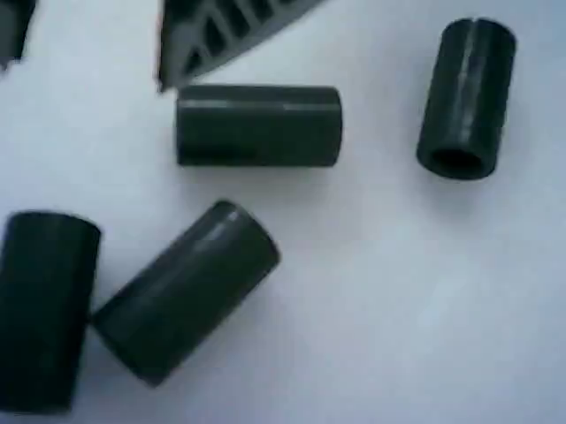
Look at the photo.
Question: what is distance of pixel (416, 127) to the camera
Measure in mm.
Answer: 206 millimeters

